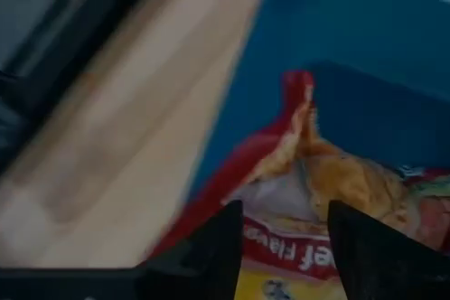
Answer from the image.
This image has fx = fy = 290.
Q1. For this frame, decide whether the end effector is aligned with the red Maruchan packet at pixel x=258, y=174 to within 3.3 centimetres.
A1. Yes.

